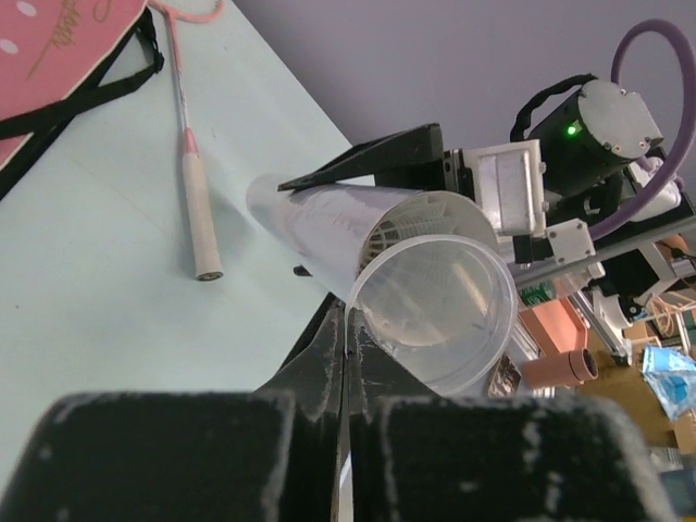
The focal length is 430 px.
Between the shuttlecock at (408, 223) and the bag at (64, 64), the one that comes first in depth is the shuttlecock.
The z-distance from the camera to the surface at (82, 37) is 493 mm.
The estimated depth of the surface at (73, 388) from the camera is 373 mm.
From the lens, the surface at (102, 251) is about 434 mm away.
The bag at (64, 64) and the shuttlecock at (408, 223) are 489 mm apart.
